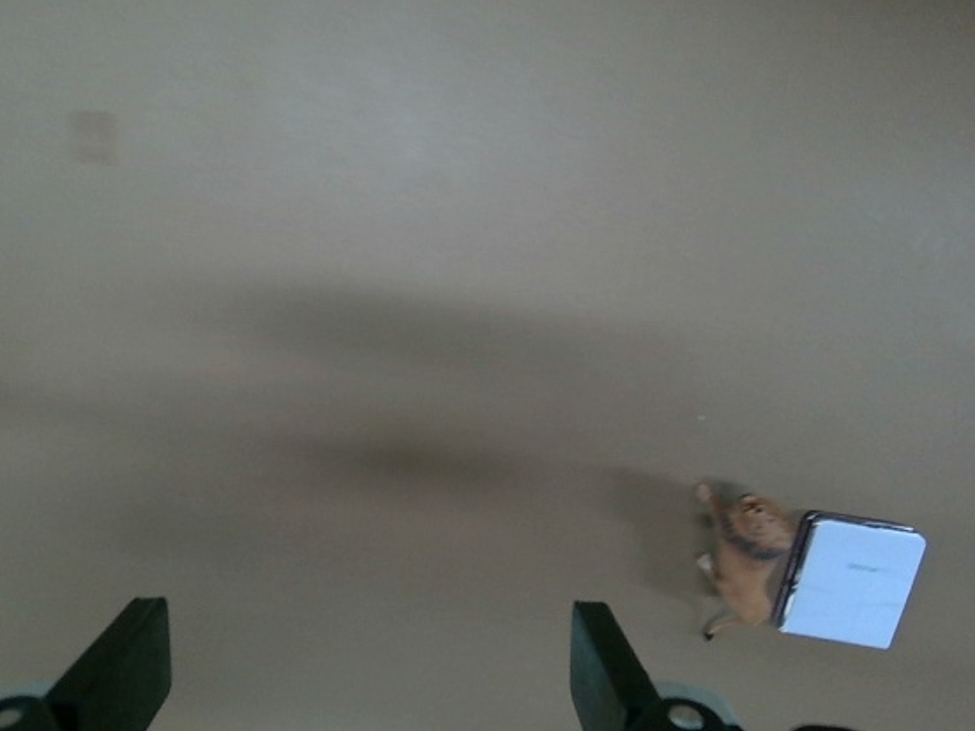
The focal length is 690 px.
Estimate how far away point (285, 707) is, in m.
0.472
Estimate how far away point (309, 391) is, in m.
0.424
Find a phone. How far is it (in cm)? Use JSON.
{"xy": [848, 581], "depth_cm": 44.3}
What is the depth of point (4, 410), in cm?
42.3
